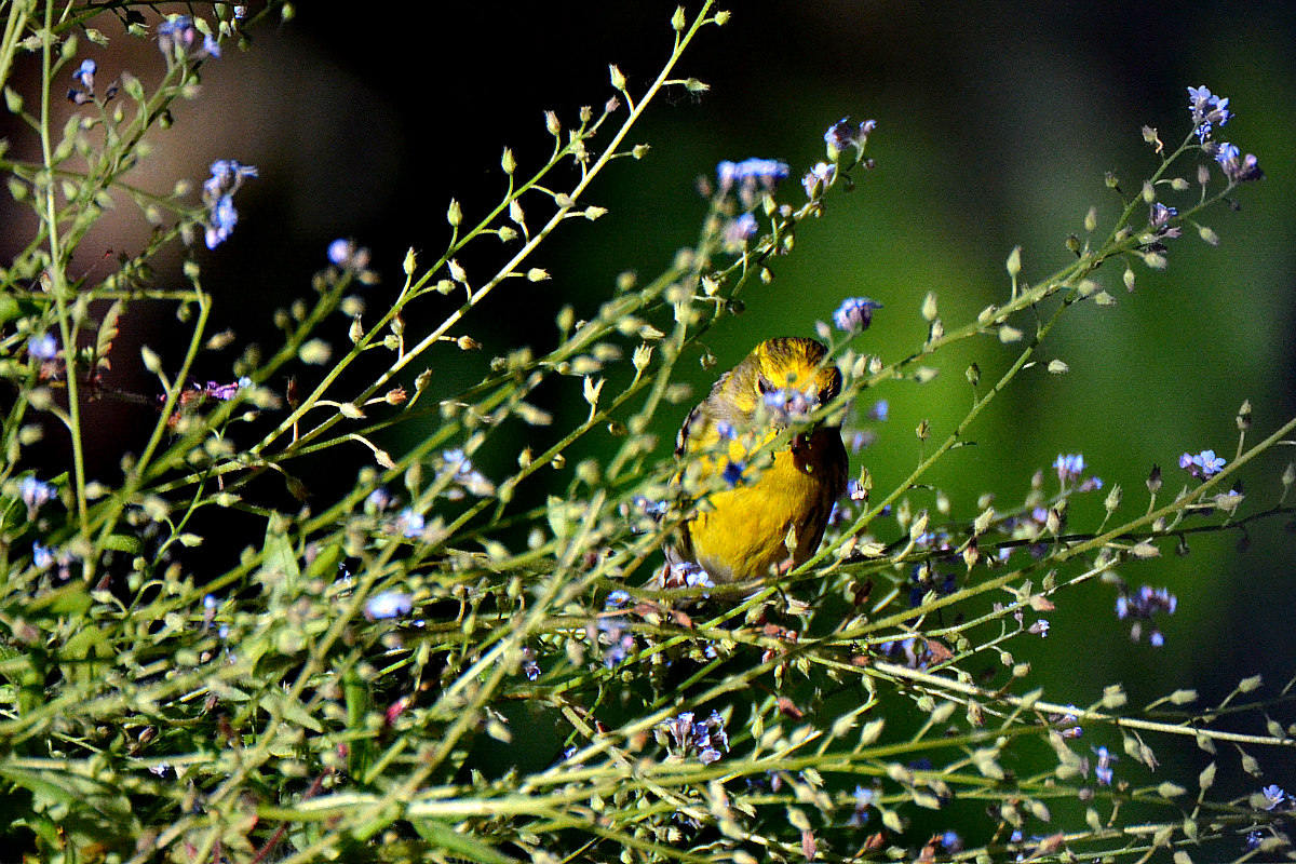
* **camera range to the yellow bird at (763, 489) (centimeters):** 49.9
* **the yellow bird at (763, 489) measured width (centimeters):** 4.8
